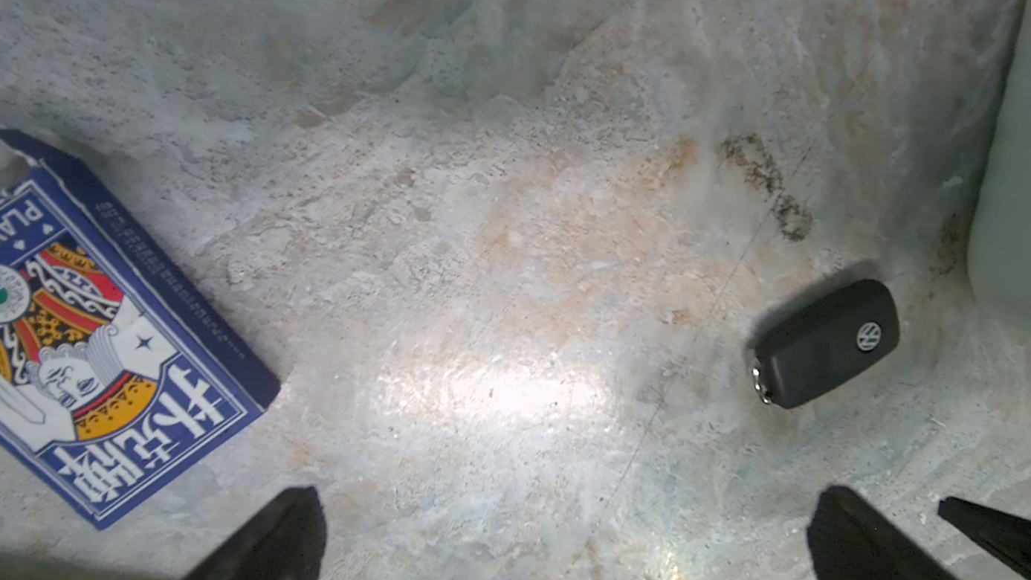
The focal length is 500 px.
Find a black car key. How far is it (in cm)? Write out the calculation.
Position in the image: (841, 334)
Edges: (755, 385), (894, 304)
Size in pixels = sqrt((894 - 755)**2 + (385 - 304)**2) = 161 px
Physical size ~ 6.8 cm
Depth = focal length * physical size / size in pixels = 500 * 6.8 / 161 = 21.1 cm
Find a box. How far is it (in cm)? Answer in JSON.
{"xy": [33, 305], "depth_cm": 13.6}
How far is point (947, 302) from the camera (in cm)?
23.8
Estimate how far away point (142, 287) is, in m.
0.143
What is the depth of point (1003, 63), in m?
0.220
